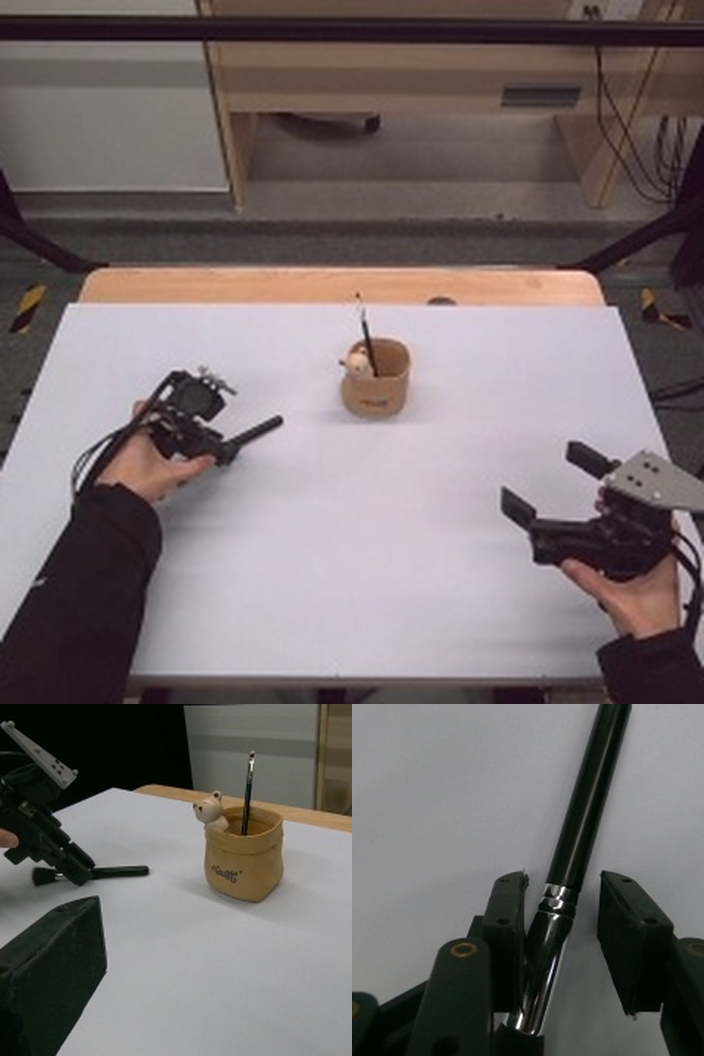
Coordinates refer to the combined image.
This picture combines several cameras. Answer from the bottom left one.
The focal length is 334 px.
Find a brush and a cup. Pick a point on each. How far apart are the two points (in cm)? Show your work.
Brush: pixel (109, 871), depth ~ 41.0 cm
Cup: pixel (243, 858), depth ~ 31.2 cm
Gap across the image ~ 16.1 cm
Depth gap = 41.0 - 31.2 = 9.8 cm
Distance = sqrt(gap across the image**2 + depth gap**2) = sqrt(16.1**2 + 9.8**2) = 18.8 cm
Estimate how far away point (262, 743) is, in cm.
153.4
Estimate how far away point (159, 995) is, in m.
0.258
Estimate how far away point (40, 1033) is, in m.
0.061
